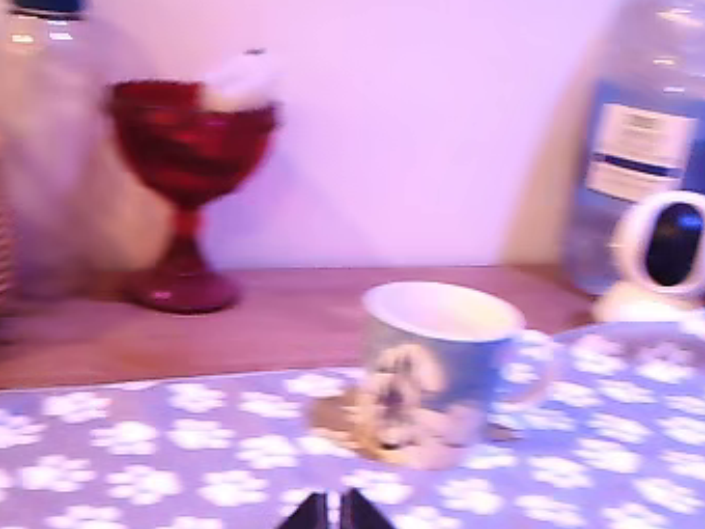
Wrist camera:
the spot at (378, 181) distance from viewpoint (centimeters)	80.4
the spot at (691, 125) distance from viewpoint (centimeters)	74.0
the spot at (668, 144) distance from viewpoint (centimeters)	74.9
the spot at (266, 469) distance from viewpoint (centimeters)	47.5
the spot at (662, 231) distance from viewpoint (centimeters)	68.7
the spot at (133, 154) distance from viewpoint (centimeters)	64.2
camera depth of the spot at (237, 183) (centimeters)	67.1
distance between the spot at (133, 154) and the spot at (662, 231) (centimeters)	37.7
